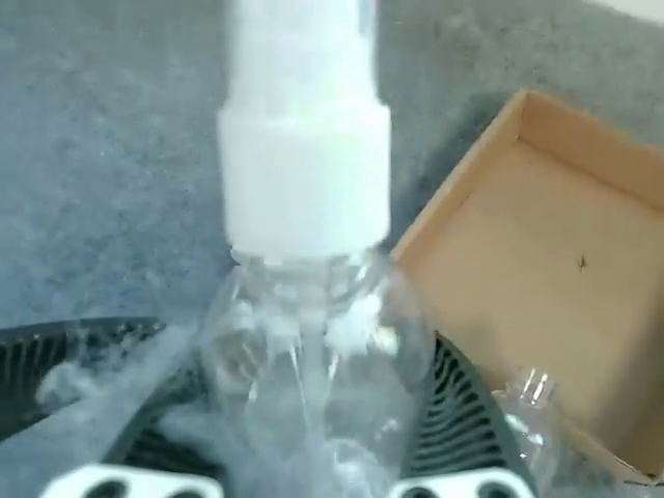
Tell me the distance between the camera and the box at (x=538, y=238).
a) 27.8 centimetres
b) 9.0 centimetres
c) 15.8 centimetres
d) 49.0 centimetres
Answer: a
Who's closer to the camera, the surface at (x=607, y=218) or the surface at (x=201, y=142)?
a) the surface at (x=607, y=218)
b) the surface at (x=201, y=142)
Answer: a
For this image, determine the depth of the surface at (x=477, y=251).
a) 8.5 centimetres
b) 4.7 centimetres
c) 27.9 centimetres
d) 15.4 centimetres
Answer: c
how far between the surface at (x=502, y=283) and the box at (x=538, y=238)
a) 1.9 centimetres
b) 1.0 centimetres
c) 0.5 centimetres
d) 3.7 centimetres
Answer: d
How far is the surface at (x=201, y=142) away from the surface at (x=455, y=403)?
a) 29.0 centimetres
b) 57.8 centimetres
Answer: a
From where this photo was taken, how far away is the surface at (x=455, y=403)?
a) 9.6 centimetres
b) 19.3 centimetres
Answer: a
